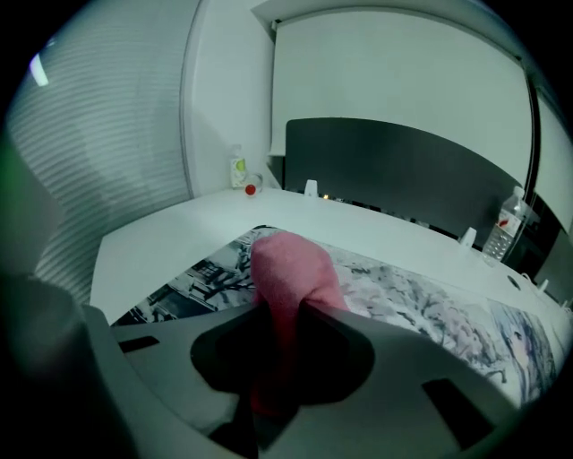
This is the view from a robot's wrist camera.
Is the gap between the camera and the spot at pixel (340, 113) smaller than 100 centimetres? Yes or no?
yes
